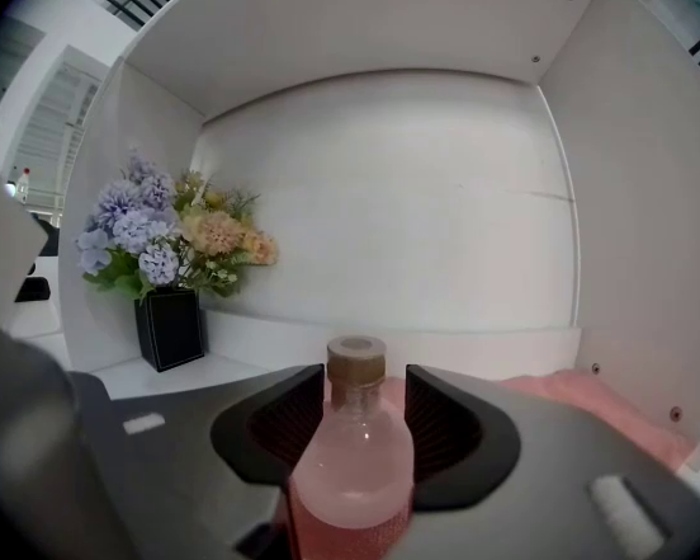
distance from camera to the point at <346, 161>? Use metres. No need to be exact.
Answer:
0.26 m from the camera.
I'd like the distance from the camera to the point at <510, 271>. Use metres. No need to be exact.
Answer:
Somewhere near 0.21 m.
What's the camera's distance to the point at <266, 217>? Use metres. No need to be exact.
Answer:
Its depth is about 0.29 m.
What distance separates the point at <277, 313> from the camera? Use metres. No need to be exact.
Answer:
It's roughly 0.29 m from the lens.
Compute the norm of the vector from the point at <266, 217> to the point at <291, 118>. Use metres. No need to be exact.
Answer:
About 0.19 m apart.
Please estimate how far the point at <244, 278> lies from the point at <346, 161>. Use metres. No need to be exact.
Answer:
Just about 0.25 m.
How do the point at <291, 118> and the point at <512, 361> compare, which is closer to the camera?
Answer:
The point at <512, 361> is in front.
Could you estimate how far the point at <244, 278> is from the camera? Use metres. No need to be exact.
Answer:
The camera is 0.30 m from the point at <244, 278>.
